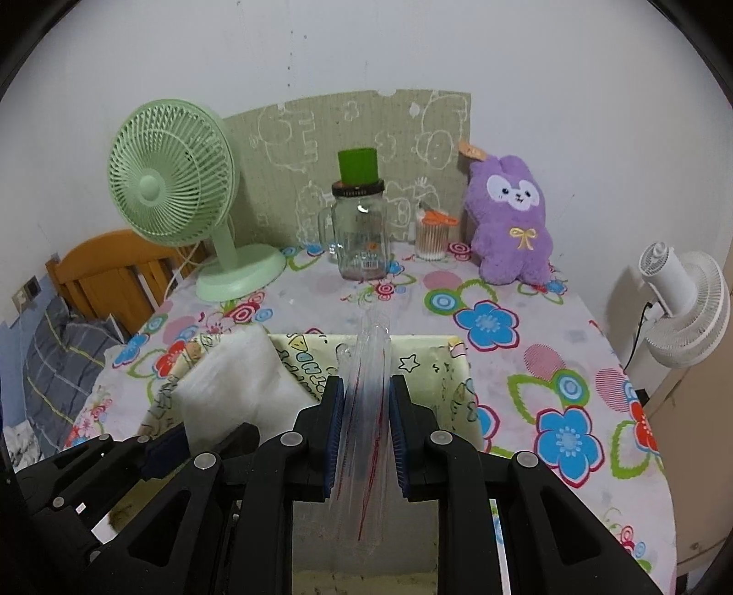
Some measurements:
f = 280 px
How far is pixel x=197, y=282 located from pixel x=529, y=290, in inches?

About 21.7 in, straight-line.

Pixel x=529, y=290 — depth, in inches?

Looks like 14.4 in.

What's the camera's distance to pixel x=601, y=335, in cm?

I'd say 27.7 cm.

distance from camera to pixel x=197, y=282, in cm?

Looks like 44.3 cm.

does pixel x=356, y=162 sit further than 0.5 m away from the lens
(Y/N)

N.

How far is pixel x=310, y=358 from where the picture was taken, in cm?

Close to 18.5 cm.

